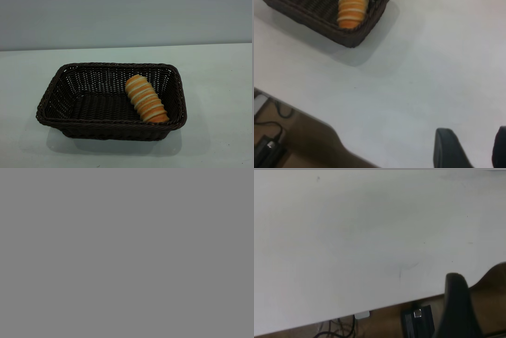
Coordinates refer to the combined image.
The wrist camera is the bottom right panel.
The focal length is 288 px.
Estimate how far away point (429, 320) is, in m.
1.096
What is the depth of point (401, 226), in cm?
42.6
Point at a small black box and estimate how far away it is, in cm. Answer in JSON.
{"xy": [417, 321], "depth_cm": 108.8}
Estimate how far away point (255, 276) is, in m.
0.408
